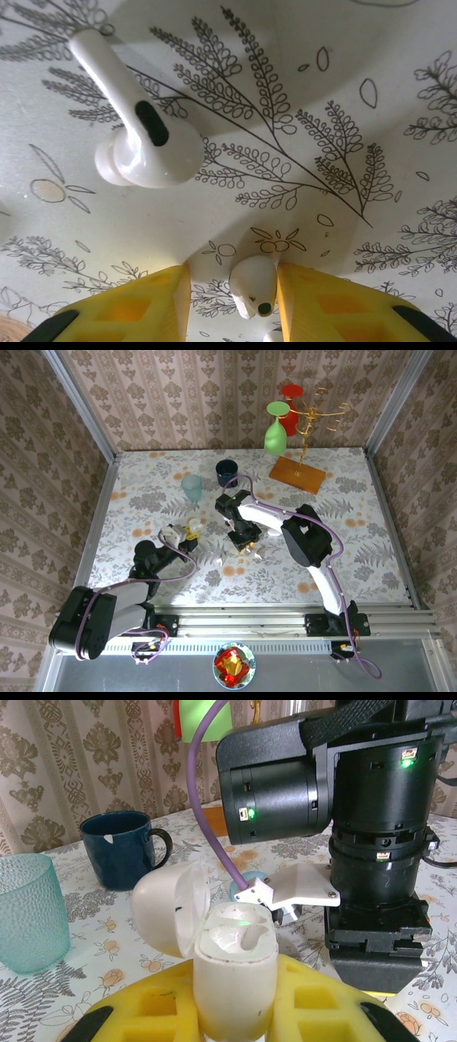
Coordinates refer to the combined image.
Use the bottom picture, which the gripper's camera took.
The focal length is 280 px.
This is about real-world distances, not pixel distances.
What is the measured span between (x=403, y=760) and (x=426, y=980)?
0.212 m

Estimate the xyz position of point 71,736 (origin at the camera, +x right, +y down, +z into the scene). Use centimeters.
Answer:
(-27.1, -23.0, 46.9)

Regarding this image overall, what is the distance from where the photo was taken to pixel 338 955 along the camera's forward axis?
201 mm

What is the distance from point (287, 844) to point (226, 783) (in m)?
0.356

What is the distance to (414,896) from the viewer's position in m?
0.195

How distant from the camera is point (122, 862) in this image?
354mm

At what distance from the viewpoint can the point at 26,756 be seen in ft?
1.433

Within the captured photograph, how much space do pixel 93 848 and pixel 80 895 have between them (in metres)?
0.076

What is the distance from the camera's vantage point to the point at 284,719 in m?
0.150

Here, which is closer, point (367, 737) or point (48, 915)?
point (367, 737)

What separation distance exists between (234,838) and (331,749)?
0.239 feet

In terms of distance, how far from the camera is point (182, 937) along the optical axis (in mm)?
68

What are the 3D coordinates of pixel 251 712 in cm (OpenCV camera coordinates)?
(5.5, -41.8, 72.5)

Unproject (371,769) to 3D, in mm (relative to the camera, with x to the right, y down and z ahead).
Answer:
(76, -55, 149)

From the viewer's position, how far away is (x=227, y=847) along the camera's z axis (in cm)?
49.1

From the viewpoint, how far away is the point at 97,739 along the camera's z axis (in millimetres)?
499

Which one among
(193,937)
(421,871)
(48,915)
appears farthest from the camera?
(421,871)

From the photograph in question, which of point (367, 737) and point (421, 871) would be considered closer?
point (367, 737)

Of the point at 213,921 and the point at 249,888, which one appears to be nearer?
the point at 213,921

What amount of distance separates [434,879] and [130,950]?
1.367 feet

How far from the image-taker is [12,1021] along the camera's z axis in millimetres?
224

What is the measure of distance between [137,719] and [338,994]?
1.989ft

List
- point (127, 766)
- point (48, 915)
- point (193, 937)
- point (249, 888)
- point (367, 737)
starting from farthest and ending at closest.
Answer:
point (127, 766) → point (48, 915) → point (249, 888) → point (367, 737) → point (193, 937)
